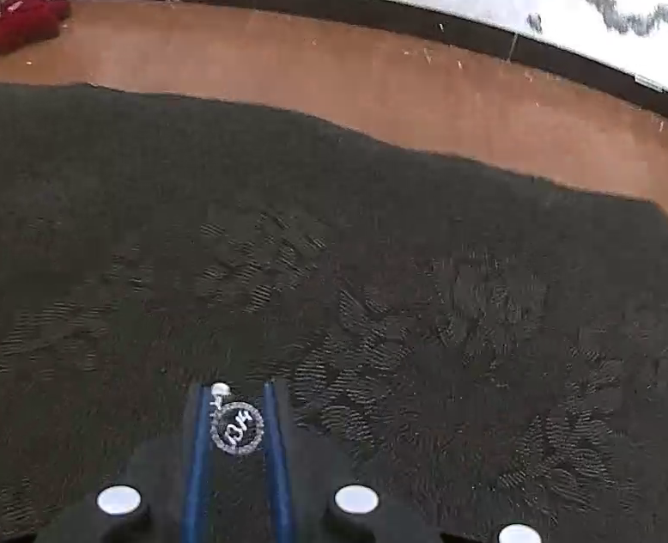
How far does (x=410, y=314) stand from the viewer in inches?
13.37

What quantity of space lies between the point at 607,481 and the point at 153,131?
0.432 metres

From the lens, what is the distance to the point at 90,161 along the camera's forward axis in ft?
1.249

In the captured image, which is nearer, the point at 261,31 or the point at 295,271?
the point at 295,271

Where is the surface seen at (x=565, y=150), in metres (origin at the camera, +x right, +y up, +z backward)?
(0.617, 0.308, -1.264)

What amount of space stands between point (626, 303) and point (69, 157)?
46.6 centimetres

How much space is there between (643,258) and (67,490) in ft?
1.550

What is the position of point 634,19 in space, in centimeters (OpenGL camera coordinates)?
(95.2, 74.1, -127.6)

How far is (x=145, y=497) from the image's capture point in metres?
0.079

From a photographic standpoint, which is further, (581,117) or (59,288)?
(581,117)

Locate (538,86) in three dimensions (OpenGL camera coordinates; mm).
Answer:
(631, 541, -1428)

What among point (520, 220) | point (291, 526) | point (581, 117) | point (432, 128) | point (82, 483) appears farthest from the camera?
point (581, 117)

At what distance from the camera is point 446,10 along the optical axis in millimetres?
1388

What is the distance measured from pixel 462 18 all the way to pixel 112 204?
136.0cm

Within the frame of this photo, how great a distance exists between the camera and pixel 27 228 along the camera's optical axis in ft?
1.090

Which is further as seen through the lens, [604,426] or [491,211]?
[491,211]

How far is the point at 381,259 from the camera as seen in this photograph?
1.189 feet

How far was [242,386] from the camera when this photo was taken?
292 millimetres

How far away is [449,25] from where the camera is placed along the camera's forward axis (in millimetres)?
1415

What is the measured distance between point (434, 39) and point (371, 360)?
1394mm

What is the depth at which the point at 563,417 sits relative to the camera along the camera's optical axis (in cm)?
31.1

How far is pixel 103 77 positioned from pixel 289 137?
100.1 cm

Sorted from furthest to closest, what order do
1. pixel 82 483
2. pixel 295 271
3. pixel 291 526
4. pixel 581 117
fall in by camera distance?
pixel 581 117
pixel 295 271
pixel 82 483
pixel 291 526
